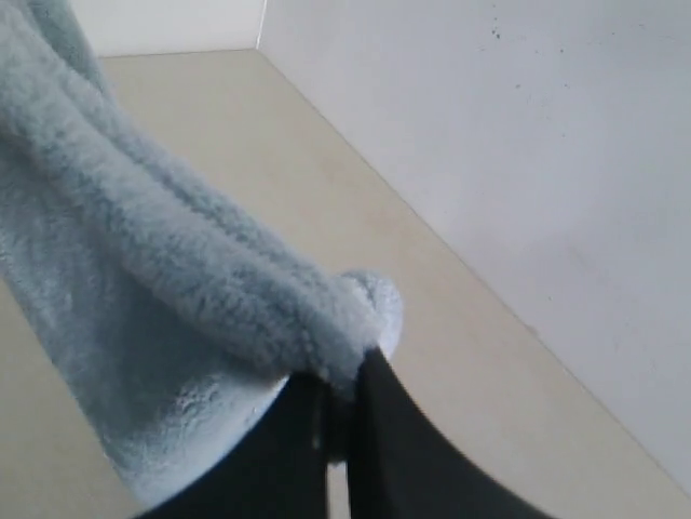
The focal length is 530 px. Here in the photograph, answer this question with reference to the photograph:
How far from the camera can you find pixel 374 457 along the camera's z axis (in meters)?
0.075

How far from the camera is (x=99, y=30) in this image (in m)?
0.900

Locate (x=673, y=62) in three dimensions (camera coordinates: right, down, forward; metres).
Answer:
(0.342, -0.181, 0.557)

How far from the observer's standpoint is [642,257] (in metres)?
0.641

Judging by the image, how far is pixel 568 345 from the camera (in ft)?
2.491

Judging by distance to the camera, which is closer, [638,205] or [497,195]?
[638,205]

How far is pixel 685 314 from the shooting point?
622 millimetres

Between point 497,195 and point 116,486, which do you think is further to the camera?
point 497,195

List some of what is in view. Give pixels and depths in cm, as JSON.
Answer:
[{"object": "wall", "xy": [540, 162], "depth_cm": 71.0}]

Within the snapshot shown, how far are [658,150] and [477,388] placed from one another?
355 mm

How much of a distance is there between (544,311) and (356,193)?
13.91 inches

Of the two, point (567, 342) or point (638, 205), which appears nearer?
point (638, 205)

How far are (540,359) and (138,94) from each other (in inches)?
30.45

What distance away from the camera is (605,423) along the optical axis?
723mm

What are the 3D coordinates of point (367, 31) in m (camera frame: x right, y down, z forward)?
(0.040, -0.338, 0.884)

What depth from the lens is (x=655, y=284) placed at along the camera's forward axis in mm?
639

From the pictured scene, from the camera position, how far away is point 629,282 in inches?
26.10

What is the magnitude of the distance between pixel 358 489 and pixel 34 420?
1.756 feet
